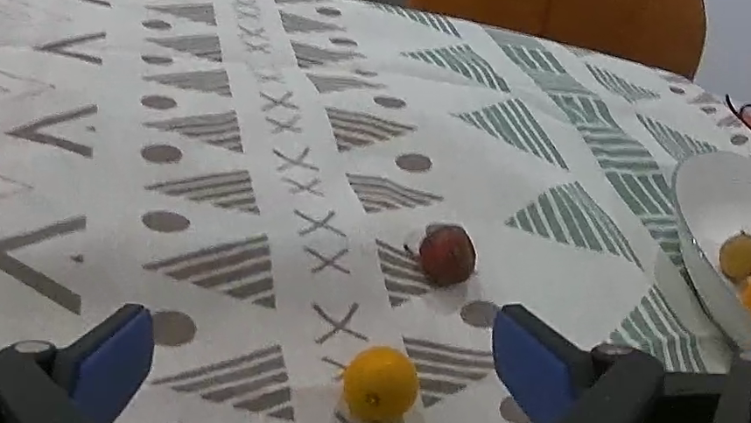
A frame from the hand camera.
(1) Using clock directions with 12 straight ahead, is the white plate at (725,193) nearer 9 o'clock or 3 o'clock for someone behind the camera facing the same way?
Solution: 3 o'clock
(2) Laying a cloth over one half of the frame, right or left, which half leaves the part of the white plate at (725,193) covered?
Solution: right
